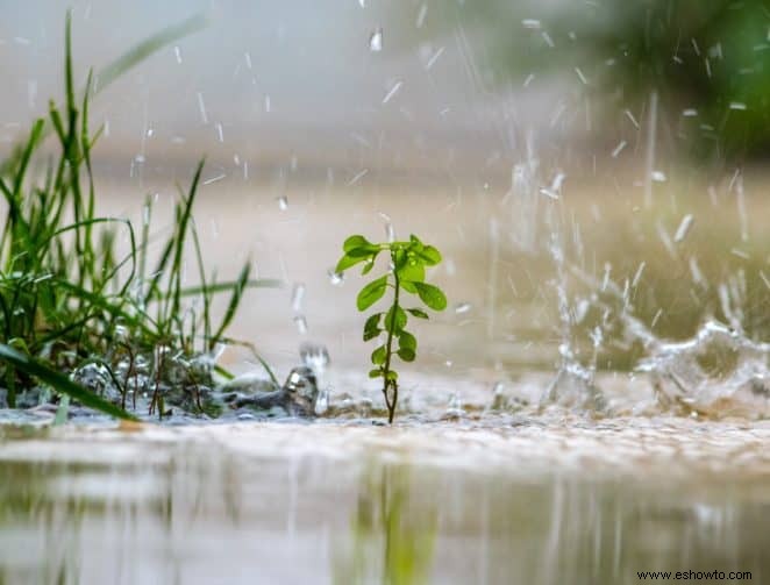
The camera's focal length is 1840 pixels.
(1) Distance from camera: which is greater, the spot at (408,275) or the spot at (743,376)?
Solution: The farther one is the spot at (743,376).
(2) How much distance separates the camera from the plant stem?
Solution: Looks like 62.5 centimetres.
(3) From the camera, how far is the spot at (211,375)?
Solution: Depth: 69.0 centimetres.
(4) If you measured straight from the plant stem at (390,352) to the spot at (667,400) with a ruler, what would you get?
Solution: I'd say 14.3 centimetres.
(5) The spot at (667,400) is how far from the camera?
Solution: That's 71.7 centimetres.
